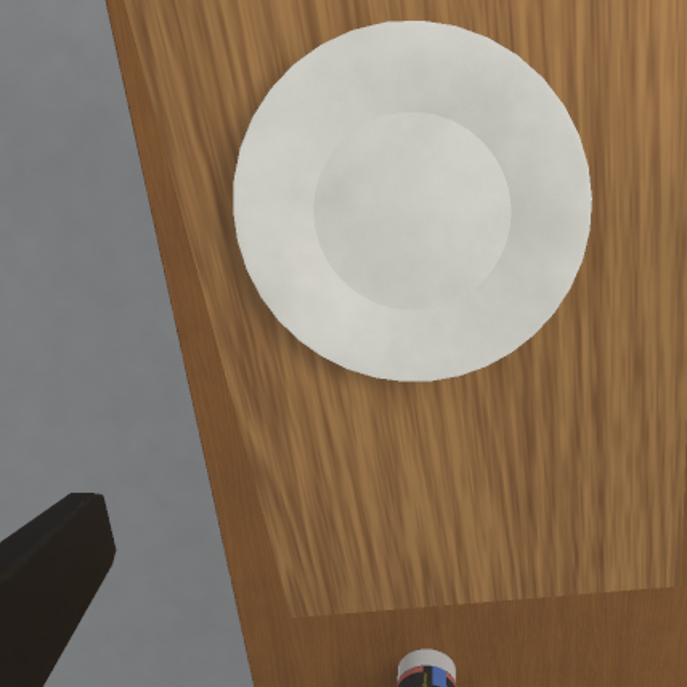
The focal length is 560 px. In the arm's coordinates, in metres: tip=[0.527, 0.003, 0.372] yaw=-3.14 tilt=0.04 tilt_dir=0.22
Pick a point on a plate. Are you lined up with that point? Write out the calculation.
Plate: pixel (411, 201)
Spot straight below the gripper: (427, 222)
Offset right in the picture ~ -0.010 m
Offset up in the picture ~ 0.013 m
Picture right, in the arm's axes = (cos(yaw), sin(yaw)) = (cos(-3.14), sin(-3.14)) = (-1.000, -0.002)
Picture up, in the arm's axes = (-sin(yaw), cos(yaw)) = (0.002, -1.000)
Move = offset right * picture right + offset up * picture up = -0.010 * (-1.000, -0.002) + 0.013 * (0.002, -1.000) = (0.010, -0.013) m
Target = tip + move = (0.527, 0.003) + (0.010, -0.013) = (0.537, -0.010) m
Distance to move = sqrt(0.010**2 + (-0.013)**2) = 0.016 m
Lined up (within 0.02 m)? 0.016 < 0.02, so yes
